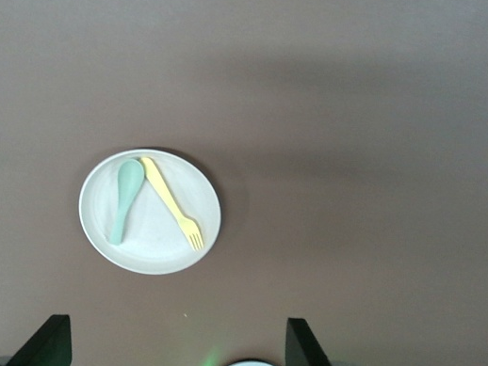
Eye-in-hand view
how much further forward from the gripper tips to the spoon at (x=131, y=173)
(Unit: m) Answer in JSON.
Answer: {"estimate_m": 0.343}
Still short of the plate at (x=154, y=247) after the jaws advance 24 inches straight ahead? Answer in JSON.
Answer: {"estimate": false}
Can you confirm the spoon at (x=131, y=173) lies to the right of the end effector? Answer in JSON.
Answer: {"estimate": false}
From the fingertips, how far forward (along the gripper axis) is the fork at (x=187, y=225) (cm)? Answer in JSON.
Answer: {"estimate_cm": 37.5}
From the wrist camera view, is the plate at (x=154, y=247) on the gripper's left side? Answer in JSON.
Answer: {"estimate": true}
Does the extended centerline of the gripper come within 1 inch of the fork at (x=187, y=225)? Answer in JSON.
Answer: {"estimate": true}
